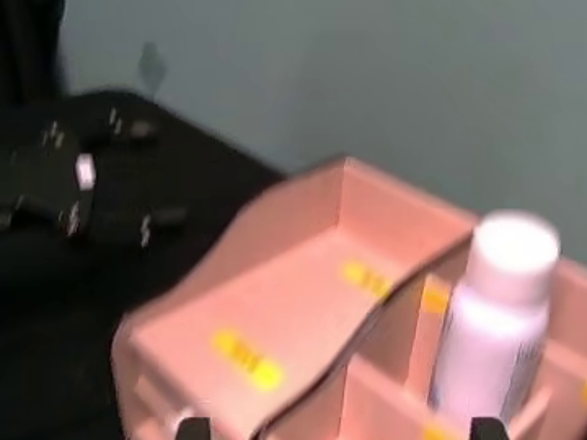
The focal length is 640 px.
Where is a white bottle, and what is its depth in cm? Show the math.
Pixel: (494, 333)
Edge pixels: (449, 310), (546, 334)
Apparent size = √((546 - 449)² + (334 - 310)²) = 100 px
Physical size ≈ 4.1 cm
Distance = focal length · physical size / apparent size = 640 · 4.1 / 100 = 26.2 cm
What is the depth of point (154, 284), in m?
0.529
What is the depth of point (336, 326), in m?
0.373
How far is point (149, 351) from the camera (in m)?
0.348
